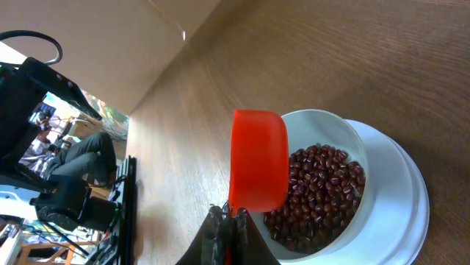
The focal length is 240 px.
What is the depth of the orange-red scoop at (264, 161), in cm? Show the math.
Actual size ≈ 2.7 cm
Edge pixels: (230, 160), (288, 163)
Apparent size = √((288 − 230)² + (163 − 160)²) = 58 px
Distance = focal length × actual size ÷ apparent size = 240 × 2.7 ÷ 58 = 11.2 cm
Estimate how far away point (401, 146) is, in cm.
21.7
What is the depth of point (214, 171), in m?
0.398
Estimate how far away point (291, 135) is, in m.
0.229
